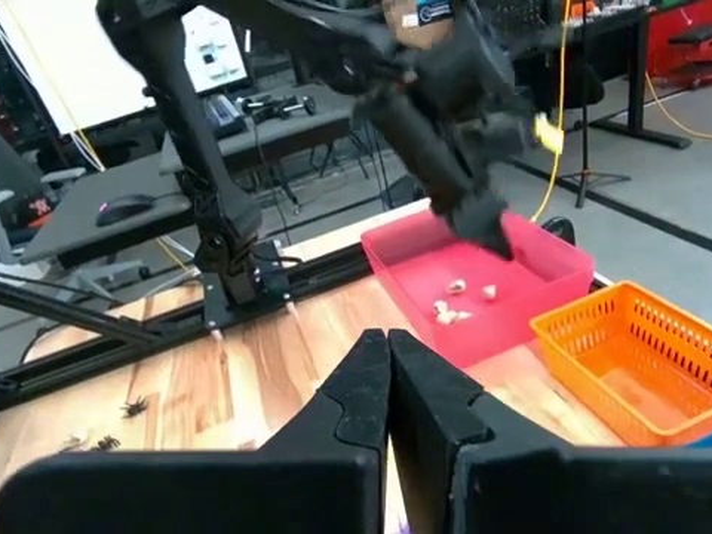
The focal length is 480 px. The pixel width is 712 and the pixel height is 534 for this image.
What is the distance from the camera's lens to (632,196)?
2.422 metres

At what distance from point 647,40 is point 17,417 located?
3.374m

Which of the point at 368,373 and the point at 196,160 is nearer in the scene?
the point at 368,373

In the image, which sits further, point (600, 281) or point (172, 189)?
point (172, 189)

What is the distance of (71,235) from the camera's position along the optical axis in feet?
3.233

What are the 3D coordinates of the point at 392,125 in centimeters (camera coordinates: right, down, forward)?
(3.4, -13.2, 44.9)

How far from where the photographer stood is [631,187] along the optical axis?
250.0 centimetres

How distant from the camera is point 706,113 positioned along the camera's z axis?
306.9 cm

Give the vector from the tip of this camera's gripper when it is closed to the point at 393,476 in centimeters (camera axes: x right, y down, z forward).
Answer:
(2.3, 15.8, 29.5)

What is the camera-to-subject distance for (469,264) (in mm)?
656

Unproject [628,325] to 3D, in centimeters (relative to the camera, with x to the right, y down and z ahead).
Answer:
(26.5, 5.7, 47.1)

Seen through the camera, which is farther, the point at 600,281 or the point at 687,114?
the point at 687,114

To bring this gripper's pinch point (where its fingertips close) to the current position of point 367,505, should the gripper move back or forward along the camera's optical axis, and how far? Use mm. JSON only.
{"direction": "back", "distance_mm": 74}

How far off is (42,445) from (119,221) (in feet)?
1.804

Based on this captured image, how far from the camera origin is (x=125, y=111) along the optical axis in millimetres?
2737

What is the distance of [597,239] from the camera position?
2.163 m

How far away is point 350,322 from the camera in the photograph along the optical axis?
61.2cm

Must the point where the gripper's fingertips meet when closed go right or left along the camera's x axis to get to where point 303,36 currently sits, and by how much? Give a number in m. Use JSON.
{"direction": "left", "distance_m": 0.057}

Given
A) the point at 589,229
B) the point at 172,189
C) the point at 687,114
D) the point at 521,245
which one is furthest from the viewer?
the point at 687,114

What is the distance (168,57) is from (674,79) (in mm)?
4132

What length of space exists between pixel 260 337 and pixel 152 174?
0.803 meters

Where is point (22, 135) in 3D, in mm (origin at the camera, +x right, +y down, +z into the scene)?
(-2165, -852, 3048)

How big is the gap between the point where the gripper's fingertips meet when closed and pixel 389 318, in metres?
0.492

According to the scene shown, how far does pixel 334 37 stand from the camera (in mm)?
433

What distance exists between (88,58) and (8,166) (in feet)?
2.354

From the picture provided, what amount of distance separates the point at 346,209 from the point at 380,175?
510mm

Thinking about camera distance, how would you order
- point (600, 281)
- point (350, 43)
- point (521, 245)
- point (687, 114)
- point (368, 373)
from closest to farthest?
point (368, 373), point (350, 43), point (600, 281), point (521, 245), point (687, 114)
